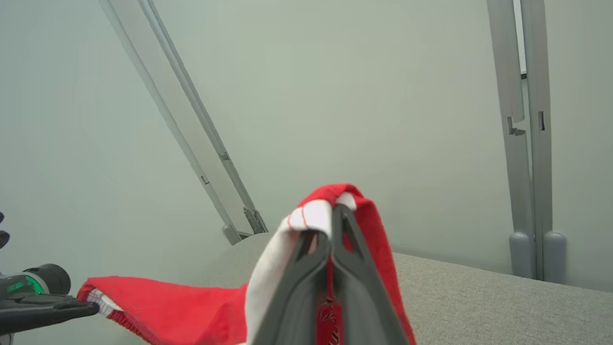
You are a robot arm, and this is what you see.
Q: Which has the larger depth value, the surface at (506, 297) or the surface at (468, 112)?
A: The surface at (468, 112).
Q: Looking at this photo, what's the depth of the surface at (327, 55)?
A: 65.6 centimeters.
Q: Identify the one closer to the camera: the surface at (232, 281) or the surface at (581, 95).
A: The surface at (581, 95).
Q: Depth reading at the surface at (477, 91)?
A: 51.9 centimeters.
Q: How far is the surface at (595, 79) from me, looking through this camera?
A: 41.6 centimeters.
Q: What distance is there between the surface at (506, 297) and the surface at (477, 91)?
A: 33.4 centimeters.
